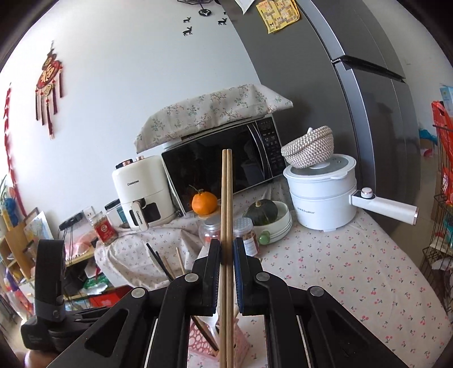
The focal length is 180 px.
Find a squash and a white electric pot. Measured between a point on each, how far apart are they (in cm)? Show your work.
Squash: at (203, 201), depth ≈ 52.6 cm
White electric pot: at (326, 197), depth ≈ 40.4 cm
Gap in the image plane ≈ 32.9 cm
Depth gap = 52.6 - 40.4 = 12.2 cm
Distance = √(gap in the image plane² + depth gap²) = √(32.9² + 12.2²) = 35.1 cm
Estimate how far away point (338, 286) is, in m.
0.280
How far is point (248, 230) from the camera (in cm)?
42.8
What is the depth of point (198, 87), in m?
0.813
